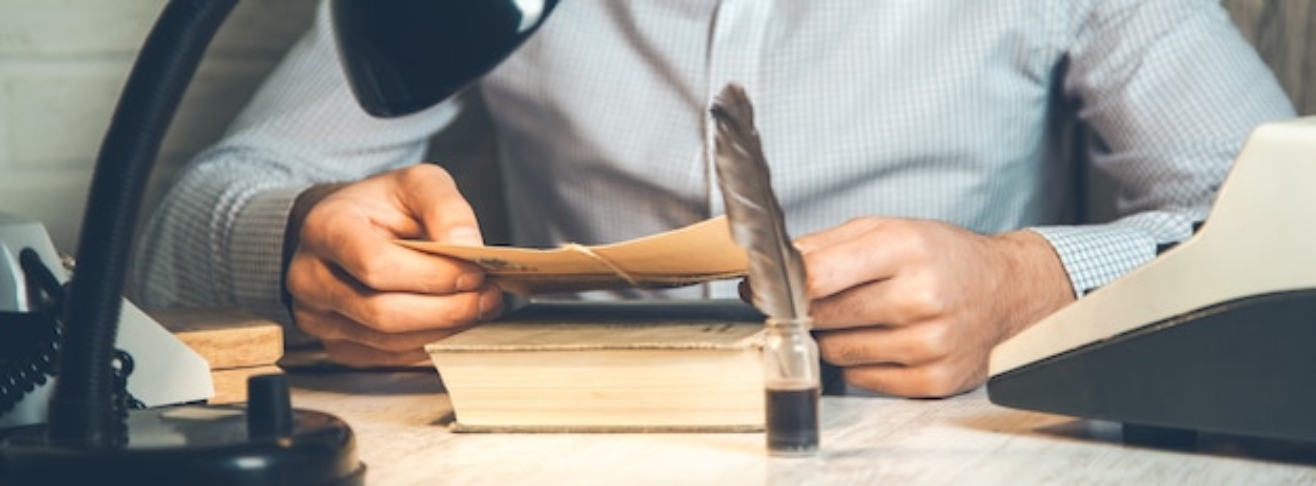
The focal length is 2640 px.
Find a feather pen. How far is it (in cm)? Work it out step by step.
Location: (768, 278)
Endpoints: (730, 85), (806, 455)
Apparent span = √((806 - 730)² + (455 - 85)²) = 378 px
Physical span ≈ 20.7 cm
Distance = focal length × physical span / apparent span = 2640 × 20.7 / 378 = 144.6 cm
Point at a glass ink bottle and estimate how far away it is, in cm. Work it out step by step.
Location: (791, 388)
Endpoints: (789, 320), (793, 455)
Apparent span = √((793 - 789)² + (455 - 320)²) = 135 px
Physical span ≈ 7.4 cm
Distance = focal length × physical span / apparent span = 2640 × 7.4 / 135 = 144.7 cm
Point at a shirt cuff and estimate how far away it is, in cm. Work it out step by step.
Location: (261, 253)
Endpoints: (257, 314), (265, 192)
Apparent span = √((265 - 257)² + (314 - 192)²) = 122 px
Physical span ≈ 9.4 cm
Distance = focal length × physical span / apparent span = 2640 × 9.4 / 122 = 203.4 cm
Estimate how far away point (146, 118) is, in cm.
127.1
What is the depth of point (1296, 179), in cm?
136.3
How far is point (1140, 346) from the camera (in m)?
1.434
